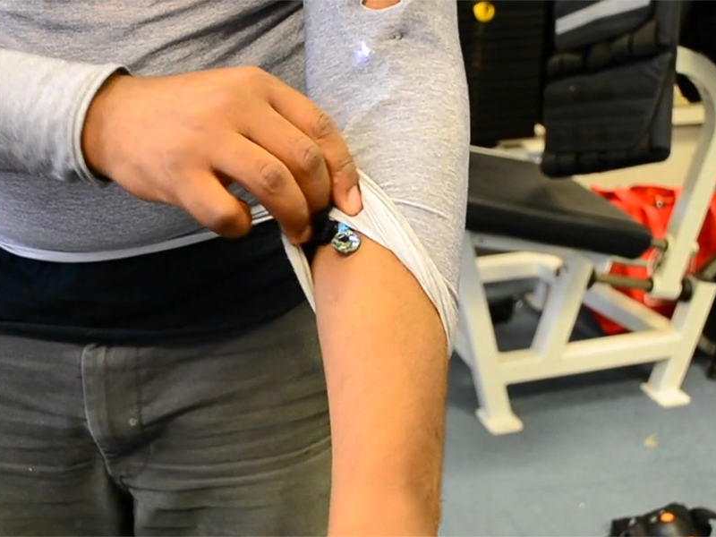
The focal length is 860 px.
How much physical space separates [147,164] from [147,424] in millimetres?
263

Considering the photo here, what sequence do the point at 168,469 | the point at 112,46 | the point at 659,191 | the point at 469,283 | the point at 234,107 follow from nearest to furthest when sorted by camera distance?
the point at 234,107 → the point at 112,46 → the point at 168,469 → the point at 469,283 → the point at 659,191

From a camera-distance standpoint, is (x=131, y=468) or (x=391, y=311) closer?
(x=391, y=311)

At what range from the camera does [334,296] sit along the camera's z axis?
0.45 m

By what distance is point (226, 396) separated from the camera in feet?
2.00

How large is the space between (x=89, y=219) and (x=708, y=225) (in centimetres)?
188

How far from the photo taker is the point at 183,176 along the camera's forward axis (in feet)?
1.28

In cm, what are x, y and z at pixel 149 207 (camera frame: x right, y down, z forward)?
(-13, -4, 54)

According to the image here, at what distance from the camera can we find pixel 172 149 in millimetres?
389

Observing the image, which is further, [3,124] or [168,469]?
[168,469]

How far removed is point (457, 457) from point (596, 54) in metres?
0.79

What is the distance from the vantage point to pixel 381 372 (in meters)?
0.41

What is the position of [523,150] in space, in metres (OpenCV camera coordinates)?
(0.44, -0.32, 2.31)

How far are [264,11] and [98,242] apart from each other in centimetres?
18

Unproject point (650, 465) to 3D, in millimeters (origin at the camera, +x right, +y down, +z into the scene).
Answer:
(560, 378, 1647)

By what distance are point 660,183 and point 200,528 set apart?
2.27 m

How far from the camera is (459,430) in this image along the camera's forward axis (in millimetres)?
1748

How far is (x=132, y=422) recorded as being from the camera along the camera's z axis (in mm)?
597

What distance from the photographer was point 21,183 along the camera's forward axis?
54 centimetres

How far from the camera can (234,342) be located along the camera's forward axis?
1.99ft

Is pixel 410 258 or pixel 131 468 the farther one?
pixel 131 468

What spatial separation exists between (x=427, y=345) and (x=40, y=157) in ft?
0.69

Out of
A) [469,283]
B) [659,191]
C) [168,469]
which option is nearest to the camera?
[168,469]
